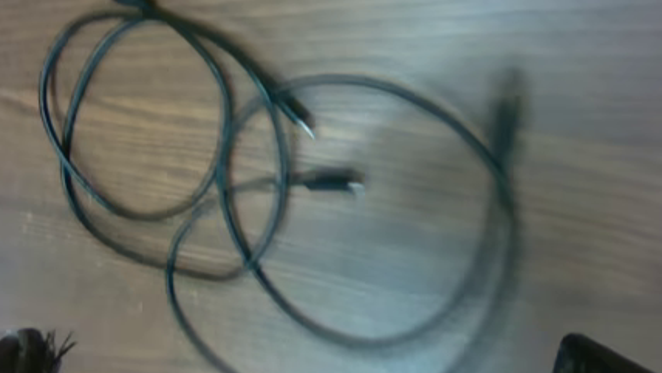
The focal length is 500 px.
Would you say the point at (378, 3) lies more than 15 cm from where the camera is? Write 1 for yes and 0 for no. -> 1
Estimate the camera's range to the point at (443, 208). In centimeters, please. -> 25 cm.
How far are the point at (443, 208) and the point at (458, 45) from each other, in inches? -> 3 in.
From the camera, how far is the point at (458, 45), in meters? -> 0.24 m.
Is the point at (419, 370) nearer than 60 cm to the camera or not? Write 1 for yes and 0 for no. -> 1
